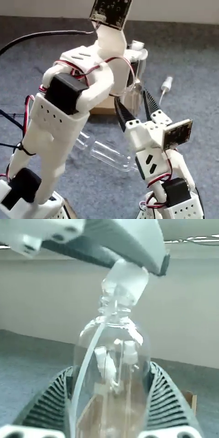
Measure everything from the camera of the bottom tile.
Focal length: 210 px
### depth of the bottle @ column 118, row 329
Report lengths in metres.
0.116 m

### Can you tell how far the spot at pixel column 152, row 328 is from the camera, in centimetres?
49.6 cm

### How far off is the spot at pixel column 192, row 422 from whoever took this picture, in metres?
0.079 m

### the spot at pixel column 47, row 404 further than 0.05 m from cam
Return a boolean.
true

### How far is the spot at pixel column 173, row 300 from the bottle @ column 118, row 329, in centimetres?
37.0 cm

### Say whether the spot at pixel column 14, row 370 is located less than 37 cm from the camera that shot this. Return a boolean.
false

